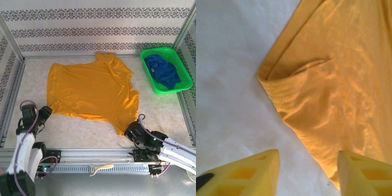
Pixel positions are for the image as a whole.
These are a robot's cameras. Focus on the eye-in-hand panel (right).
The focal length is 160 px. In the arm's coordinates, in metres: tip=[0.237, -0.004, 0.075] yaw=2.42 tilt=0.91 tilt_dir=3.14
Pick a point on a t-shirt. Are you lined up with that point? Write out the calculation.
T-shirt: at (350, 81)
Where the gripper would land, going straight down: (256, 143)
Error right in the image: about 0.149 m
Error up in the image: about 0.076 m
Image right, in the arm's axes = (cos(yaw), sin(yaw)) = (cos(2.42), sin(2.42)) = (-0.751, 0.661)
Image up, in the arm's axes = (-sin(yaw), cos(yaw)) = (-0.661, -0.751)
Move = error right * image right + error up * image up = 0.149 * (-0.751, 0.661) + 0.076 * (-0.661, -0.751) = (-0.162, 0.041) m
New position = tip + move = (0.237, -0.004) + (-0.162, 0.041) = (0.075, 0.037) m
Length of the move = sqrt((-0.162)^2 + 0.041^2) = 0.167 m
Lined up (within 0.02 m)? 0.167 >= 0.02, so no
